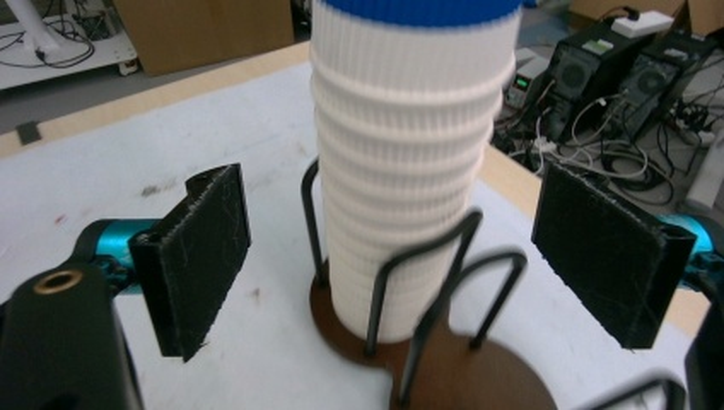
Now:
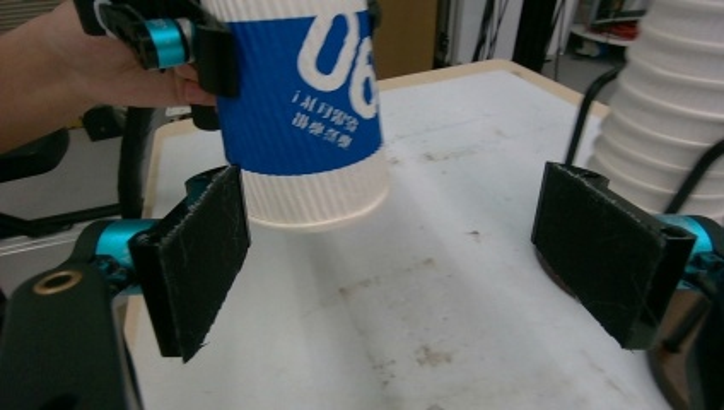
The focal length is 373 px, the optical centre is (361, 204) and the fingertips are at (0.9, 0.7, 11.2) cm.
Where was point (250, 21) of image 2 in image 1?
out of view
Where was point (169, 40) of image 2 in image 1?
out of view
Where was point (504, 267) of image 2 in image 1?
[280, 332]
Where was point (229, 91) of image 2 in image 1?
out of view
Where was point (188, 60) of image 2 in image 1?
out of view
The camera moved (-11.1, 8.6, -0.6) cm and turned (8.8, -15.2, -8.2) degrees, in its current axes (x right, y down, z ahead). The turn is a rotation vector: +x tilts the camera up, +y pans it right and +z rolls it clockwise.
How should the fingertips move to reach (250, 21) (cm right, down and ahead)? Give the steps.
Same point in image 1: out of view, so can't triangulate
Estimated depth ≈ 12.2 cm
Right of the camera = (x - centre x) · depth / focal length = (250 - 361) · 12.2 / 373 = -3.6 cm
Down from the camera = (y - centre y) · depth / focal length = (21 - 204) · 12.2 / 373 = -6.0 cm
Offset = (right, down, depth) - fingertips = (-3.6, -6.0, 12.2) - (0.9, 0.7, 11.2) = (-4.5, -6.7, 1.0) cm
Between the fingers? no
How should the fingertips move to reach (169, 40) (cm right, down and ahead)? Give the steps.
Same point in image 1: out of view, so can't triangulate
Estimated depth ≈ 12.5 cm
Right of the camera = (x - centre x) · depth / focal length = (169 - 361) · 12.5 / 373 = -6.4 cm
Down from the camera = (y - centre y) · depth / focal length = (40 - 204) · 12.5 / 373 = -5.5 cm
Offset = (right, down, depth) - fingertips = (-6.4, -5.5, 12.5) - (0.9, 0.7, 11.2) = (-7.3, -6.2, 1.3) cm
Between the fingers? no
